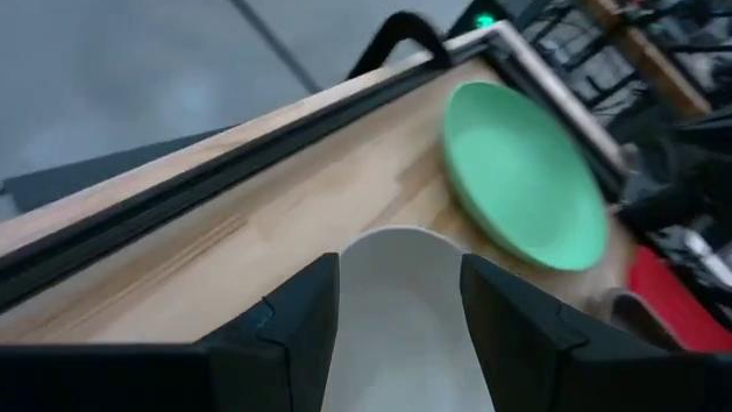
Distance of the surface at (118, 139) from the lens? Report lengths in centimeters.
119.3 cm
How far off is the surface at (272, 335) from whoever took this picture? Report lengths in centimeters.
6.2 cm
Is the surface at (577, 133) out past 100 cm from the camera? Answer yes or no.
no
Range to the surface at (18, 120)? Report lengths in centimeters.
108.1 cm
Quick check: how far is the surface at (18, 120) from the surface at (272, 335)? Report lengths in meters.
1.437 m
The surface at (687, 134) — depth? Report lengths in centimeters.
35.7 cm
